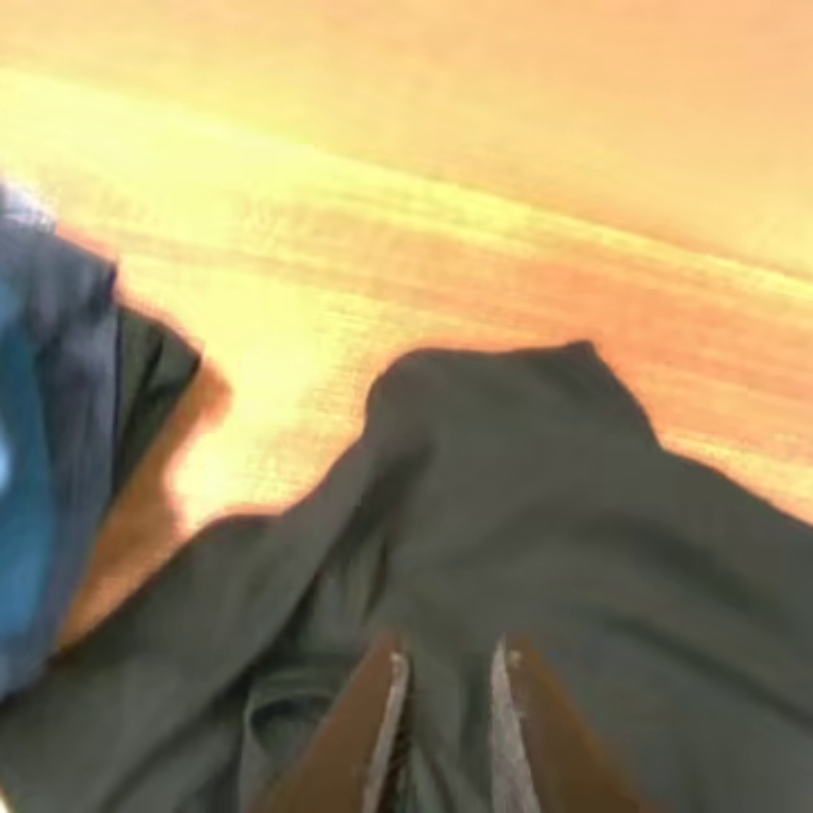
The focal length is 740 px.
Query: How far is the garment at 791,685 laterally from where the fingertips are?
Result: Roughly 16.1 cm right for the garment at 791,685.
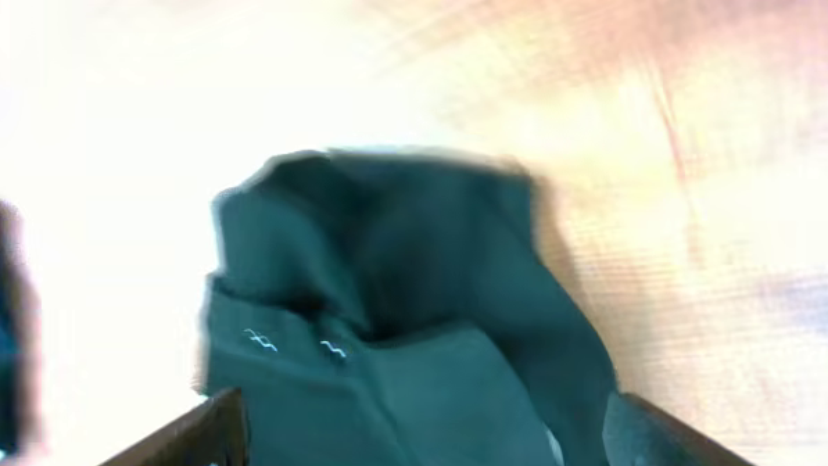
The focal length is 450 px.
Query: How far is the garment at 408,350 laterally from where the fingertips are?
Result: Roughly 1.4 cm left for the garment at 408,350.
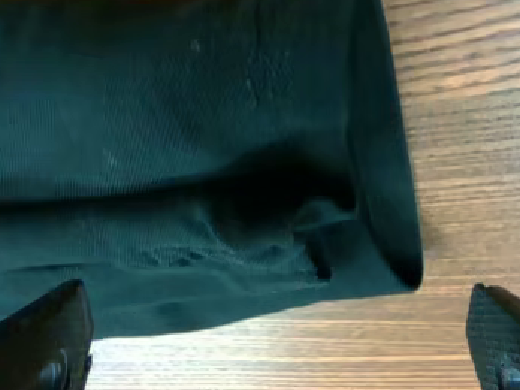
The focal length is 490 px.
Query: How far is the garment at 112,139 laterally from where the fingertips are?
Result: Roughly 5.1 cm left for the garment at 112,139.
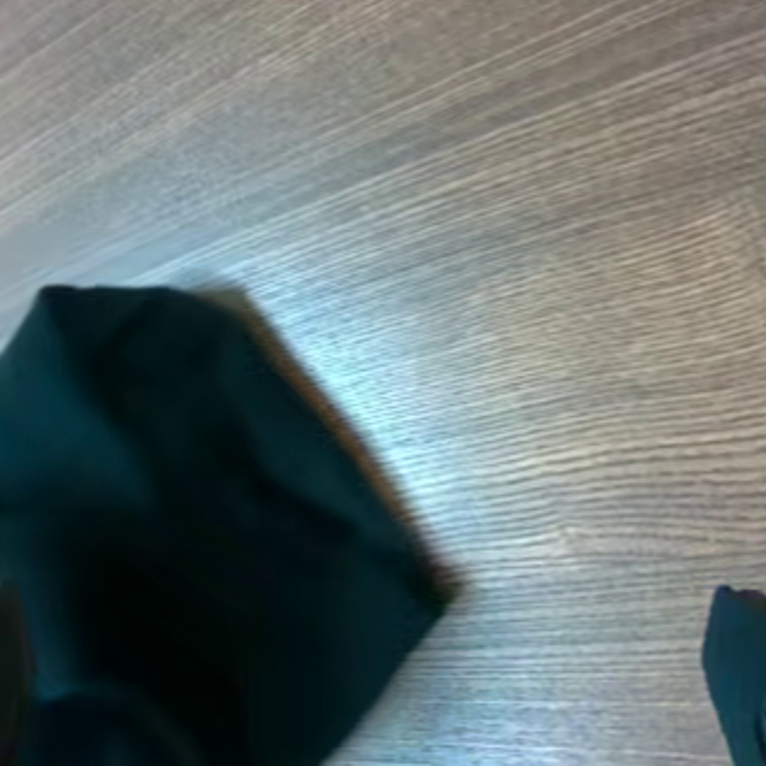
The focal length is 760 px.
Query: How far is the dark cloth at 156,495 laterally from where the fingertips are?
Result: Roughly 9.4 cm left for the dark cloth at 156,495.
